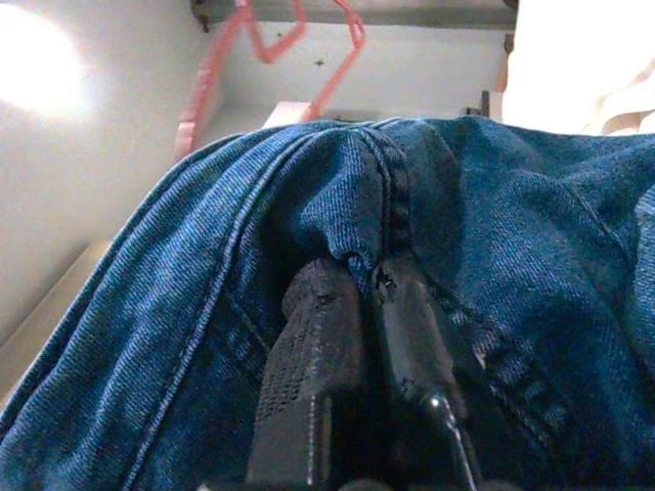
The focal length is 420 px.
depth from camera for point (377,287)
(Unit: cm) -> Looks like 8.4 centimetres.
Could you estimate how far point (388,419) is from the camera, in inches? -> 2.4 inches or so.
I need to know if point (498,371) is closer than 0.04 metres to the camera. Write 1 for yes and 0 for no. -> 0
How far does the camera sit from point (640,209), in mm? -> It's 110 millimetres away.
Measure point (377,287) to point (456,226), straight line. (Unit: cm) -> About 3.8 centimetres.
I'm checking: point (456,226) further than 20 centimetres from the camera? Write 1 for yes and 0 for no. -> 0
